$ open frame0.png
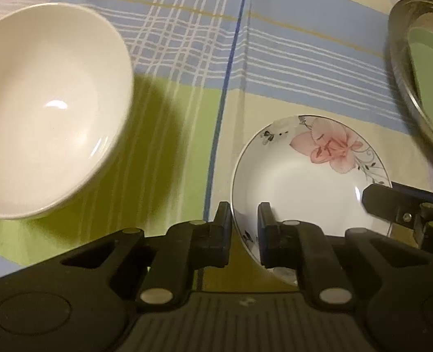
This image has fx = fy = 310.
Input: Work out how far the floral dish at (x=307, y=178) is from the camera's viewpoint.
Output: It's roughly 18.0 cm from the lens.
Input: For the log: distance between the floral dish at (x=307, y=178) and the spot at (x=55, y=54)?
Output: The distance is about 17.1 cm.
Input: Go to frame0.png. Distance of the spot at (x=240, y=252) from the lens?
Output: About 17.6 cm.
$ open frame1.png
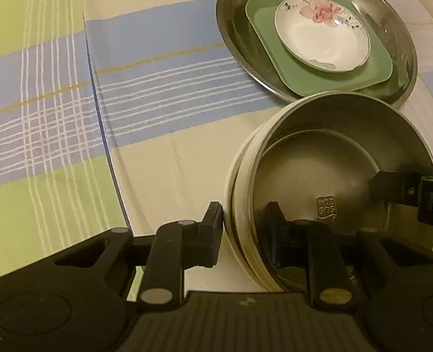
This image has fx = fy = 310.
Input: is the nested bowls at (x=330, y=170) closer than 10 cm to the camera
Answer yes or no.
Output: no
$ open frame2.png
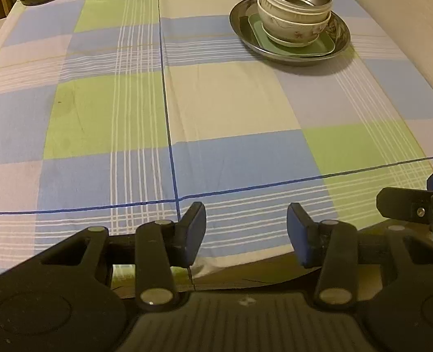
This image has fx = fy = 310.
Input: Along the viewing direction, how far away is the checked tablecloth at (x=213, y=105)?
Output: It's 40.2 cm away.
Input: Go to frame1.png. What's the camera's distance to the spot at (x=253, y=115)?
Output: Estimated at 25.2 cm.
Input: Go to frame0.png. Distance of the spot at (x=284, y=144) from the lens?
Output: Roughly 17.7 cm.
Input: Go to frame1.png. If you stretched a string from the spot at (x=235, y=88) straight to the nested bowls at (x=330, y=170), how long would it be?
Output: It's about 12.0 cm.
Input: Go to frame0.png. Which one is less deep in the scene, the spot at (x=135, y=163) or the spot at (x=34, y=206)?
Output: Should be the spot at (x=34, y=206).
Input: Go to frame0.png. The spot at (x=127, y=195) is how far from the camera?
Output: 18.2 cm, roughly.
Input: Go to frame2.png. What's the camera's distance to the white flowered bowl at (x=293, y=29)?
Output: I'd estimate 42.3 cm.
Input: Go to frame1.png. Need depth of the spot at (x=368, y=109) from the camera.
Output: About 15.2 cm from the camera.
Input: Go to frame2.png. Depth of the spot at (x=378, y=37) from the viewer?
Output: 51.0 cm, roughly.
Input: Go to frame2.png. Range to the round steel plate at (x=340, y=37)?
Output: 45.6 cm, roughly.
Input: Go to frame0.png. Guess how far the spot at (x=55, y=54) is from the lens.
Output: It's about 15.6 cm away.
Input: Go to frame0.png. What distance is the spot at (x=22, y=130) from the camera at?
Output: Around 16.3 cm.
